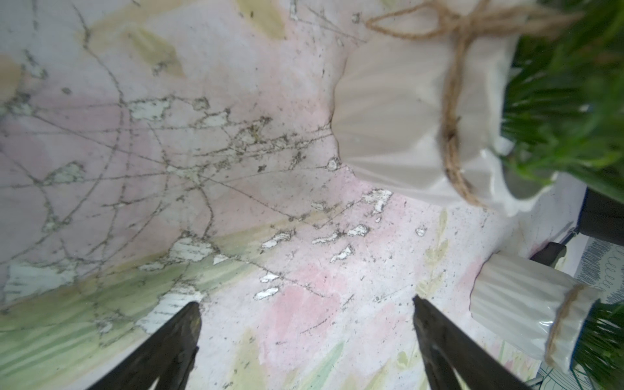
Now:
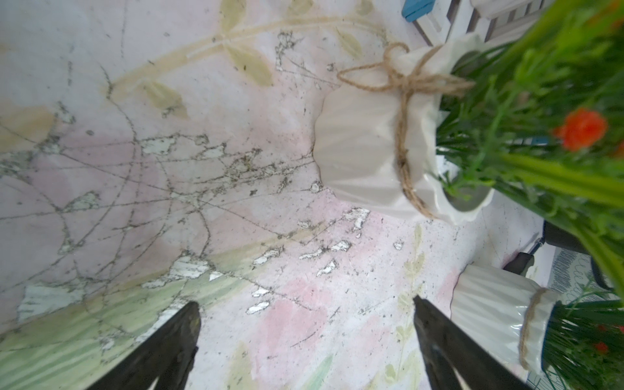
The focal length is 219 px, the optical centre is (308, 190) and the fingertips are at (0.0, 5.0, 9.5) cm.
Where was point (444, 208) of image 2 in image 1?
[500, 194]
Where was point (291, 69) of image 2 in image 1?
[308, 18]
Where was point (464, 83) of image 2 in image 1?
[561, 16]
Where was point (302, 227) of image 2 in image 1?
[316, 209]
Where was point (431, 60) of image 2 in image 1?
out of view
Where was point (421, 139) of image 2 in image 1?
[483, 101]
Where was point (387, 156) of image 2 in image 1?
[429, 127]
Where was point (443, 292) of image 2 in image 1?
[464, 282]
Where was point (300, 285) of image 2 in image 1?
[312, 271]
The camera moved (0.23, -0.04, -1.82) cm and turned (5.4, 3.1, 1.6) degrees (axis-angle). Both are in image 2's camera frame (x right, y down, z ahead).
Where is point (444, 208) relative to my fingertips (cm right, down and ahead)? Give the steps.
Match in image 1: (500, 194)
Lens distortion: small
Without the rotation = (500, 194) rotated by (-5.4, -3.1, -1.6) degrees = (481, 209)
Disparity in x = 481 - 444 = 37 px
Pixels from centre = 481 - 308 = 173 px
Depth = (focal length · move right - pixels from centre · move ahead) / disparity = (219 · 0.23 - 173 · (-1.82)) / 37 = (50.37 - (-314.86)) / 37 = 365.23 / 37 = 9.9 cm
Right of the camera = (x - centre x) · depth / focal length = (444 - 308) · 9.9 / 219 = 6.1 cm
Down from the camera = (y - centre y) · depth / focal length = (208 - 190) · 9.9 / 219 = 0.8 cm
From the fingertips = (right, down, depth) - fingertips = (6.1, 0.8, 9.9) - (0.0, 5.0, 9.5) = (6.1, -4.2, 0.4) cm
Between the fingers? no
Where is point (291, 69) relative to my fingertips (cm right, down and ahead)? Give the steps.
Match in image 1: (308, 18)
Lens distortion: small
Without the rotation = (308, 18) rotated by (-5.4, -3.1, -1.6) degrees = (292, 49)
Disparity in y = 49 - 69 = -20 px
Pixels from centre = 49 - 190 = -141 px
Depth = (focal length · move down - pixels from centre · move ahead) / disparity = (219 · (-0.04) - (-141) · (-1.82)) / (-20) = (-8.76 - 256.62) / (-20) = -265.38 / (-20) = 13.3 cm
Right of the camera ≈ -1.0 cm
Down from the camera ≈ -6.9 cm
From the fingertips = (right, down, depth) - fingertips = (-1.0, -6.9, 13.3) - (0.0, 5.0, 9.5) = (-1.0, -11.9, 3.8) cm
Between the fingers? no
